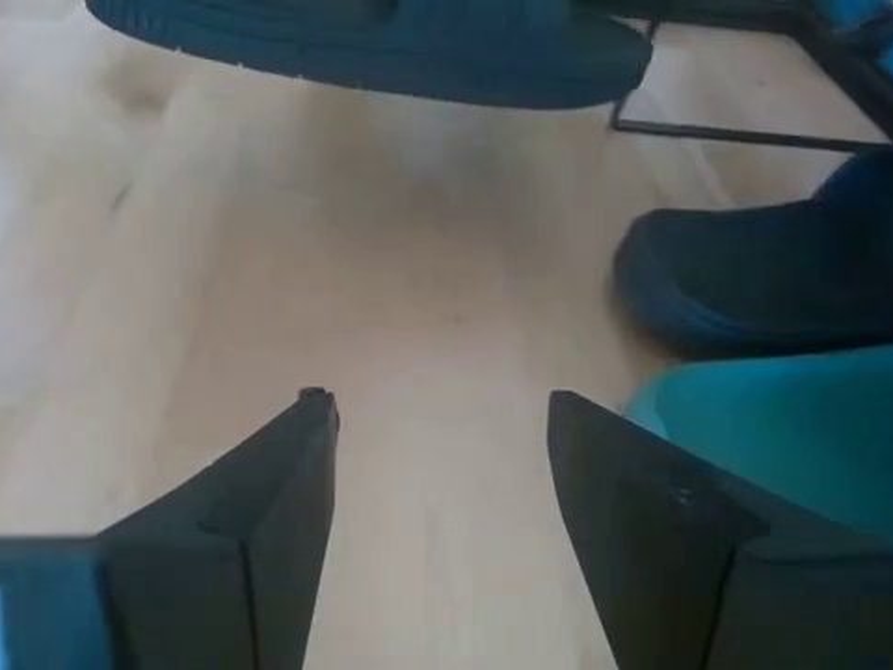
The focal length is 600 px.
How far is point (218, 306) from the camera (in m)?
0.255
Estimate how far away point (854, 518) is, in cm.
19.5
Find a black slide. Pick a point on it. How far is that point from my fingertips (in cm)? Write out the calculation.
Where the fingertips would meet: at (440, 435), depth ≈ 10.9 cm
Black slide: at (534, 54), depth ≈ 23.9 cm
Ahead = object depth - fingertip depth = 23.9 - 10.9 = 13.0 cm
Right of the fingertips ≈ 5.0 cm
Down from the fingertips ≈ -12.9 cm
Total distance = √(ahead² + right² + down²) = √(13.0² + 5.0² + (-12.9)²) = 19.0 cm
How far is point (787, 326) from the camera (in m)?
0.239
